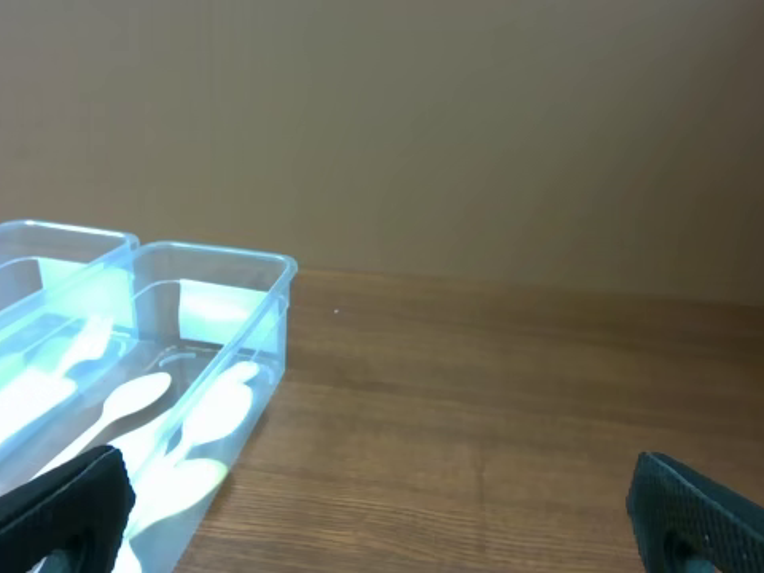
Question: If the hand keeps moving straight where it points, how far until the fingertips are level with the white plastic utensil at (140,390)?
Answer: 0.252 m.

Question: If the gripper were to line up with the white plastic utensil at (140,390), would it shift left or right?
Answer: Left.

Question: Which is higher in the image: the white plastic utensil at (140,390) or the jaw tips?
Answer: The white plastic utensil at (140,390).

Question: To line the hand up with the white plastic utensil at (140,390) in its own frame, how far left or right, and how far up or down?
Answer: 0.184 m to the left; 0.167 m down.

